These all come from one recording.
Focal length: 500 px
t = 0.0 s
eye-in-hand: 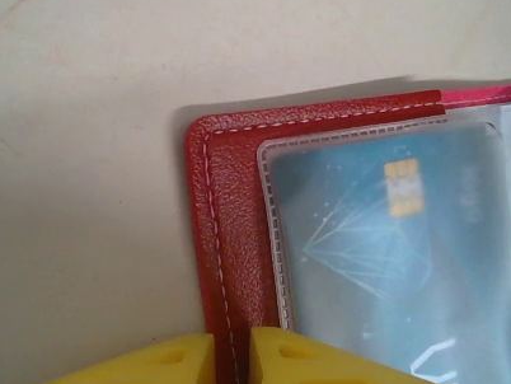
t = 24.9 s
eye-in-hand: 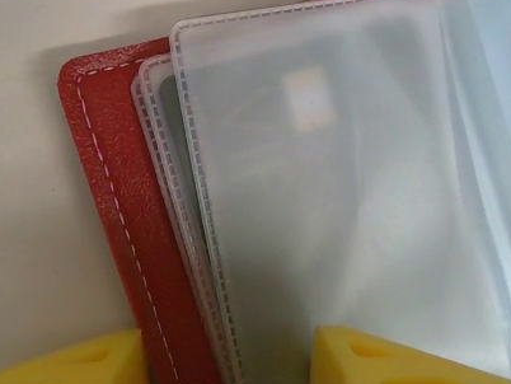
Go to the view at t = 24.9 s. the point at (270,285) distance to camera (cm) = 10
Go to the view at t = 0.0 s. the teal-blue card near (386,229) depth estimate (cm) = 10
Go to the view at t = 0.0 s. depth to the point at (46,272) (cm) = 8
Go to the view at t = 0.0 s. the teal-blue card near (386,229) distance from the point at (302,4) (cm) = 5
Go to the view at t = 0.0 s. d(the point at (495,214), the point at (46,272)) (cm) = 10
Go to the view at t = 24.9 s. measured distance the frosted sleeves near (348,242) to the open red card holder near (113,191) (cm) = 5
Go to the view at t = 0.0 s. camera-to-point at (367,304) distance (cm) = 10
